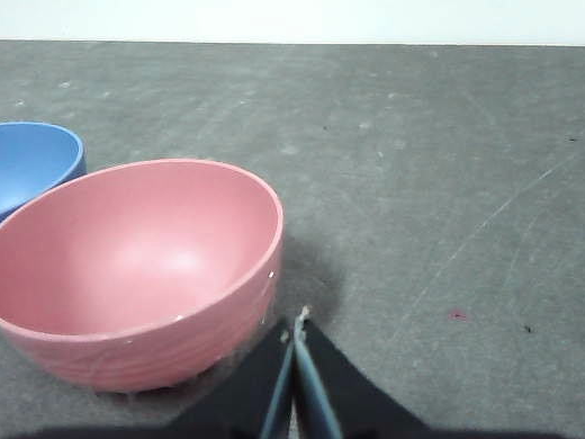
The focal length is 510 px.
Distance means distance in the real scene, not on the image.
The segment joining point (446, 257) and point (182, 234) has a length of 17.2 centimeters.
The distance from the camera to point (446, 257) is 33.4 centimeters.
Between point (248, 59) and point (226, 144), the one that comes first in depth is point (226, 144).
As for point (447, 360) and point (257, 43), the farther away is point (257, 43).
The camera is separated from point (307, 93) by 59.3 centimeters.
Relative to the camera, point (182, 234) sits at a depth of 32.3 centimeters.
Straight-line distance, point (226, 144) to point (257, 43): 34.4 centimeters.
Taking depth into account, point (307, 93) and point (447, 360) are 39.9 centimeters apart.
